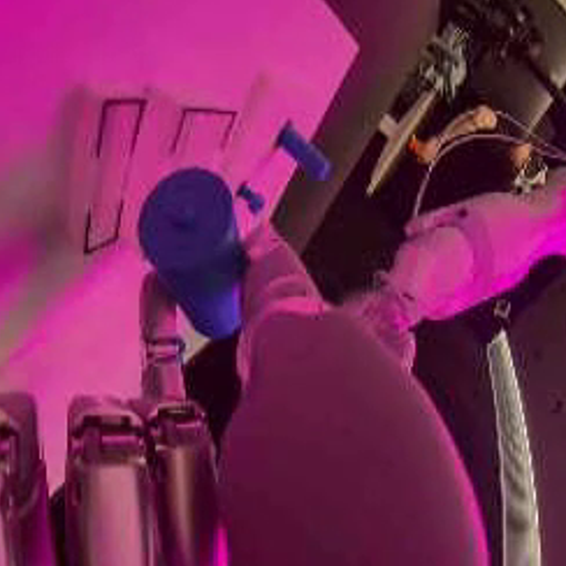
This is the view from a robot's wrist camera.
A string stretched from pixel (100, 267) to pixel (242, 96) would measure 114 mm.
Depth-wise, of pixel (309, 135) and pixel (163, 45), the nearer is pixel (163, 45).
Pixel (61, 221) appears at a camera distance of 108 mm.
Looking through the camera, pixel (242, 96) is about 176 mm away.
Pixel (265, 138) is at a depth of 223 mm.
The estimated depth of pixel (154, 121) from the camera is 109 mm.
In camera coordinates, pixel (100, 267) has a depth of 148 mm.
